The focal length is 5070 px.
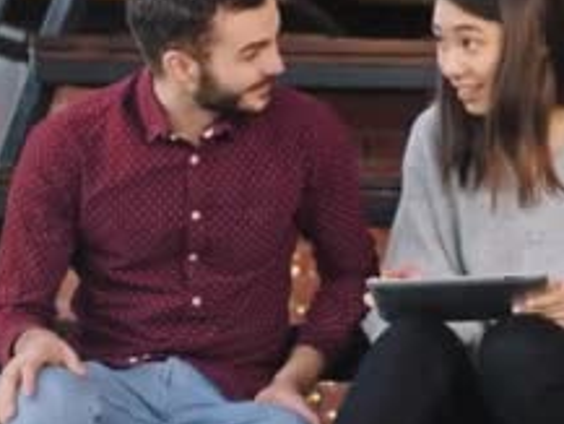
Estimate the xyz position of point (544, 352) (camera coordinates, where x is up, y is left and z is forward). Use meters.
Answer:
(-0.15, -0.28, 5.45)

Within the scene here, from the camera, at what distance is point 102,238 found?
19.8 ft

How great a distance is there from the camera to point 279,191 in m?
6.04

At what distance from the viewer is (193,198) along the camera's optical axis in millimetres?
5995

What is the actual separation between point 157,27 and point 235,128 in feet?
0.65

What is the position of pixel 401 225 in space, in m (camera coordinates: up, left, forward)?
(-0.02, -0.14, 5.98)

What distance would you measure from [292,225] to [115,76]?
107 centimetres

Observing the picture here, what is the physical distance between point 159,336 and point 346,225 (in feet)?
0.99

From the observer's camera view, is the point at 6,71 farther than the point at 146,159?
Yes

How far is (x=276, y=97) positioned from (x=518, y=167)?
1.41 ft

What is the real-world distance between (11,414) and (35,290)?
0.33 metres

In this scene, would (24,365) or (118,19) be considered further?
(118,19)

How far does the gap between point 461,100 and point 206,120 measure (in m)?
0.34

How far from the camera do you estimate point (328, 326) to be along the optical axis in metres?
6.03

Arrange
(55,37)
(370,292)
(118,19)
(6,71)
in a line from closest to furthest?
(370,292)
(55,37)
(118,19)
(6,71)

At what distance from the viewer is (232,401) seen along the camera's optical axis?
19.3ft

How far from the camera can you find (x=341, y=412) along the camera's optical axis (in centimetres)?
545

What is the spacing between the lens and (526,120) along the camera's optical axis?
5.85 metres

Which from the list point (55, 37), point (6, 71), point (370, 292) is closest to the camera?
point (370, 292)

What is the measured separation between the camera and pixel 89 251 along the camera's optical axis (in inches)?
240

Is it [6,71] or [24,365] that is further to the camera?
[6,71]

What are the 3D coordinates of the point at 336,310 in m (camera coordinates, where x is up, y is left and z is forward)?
(-0.12, -0.07, 6.05)

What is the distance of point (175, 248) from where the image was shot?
6.00m
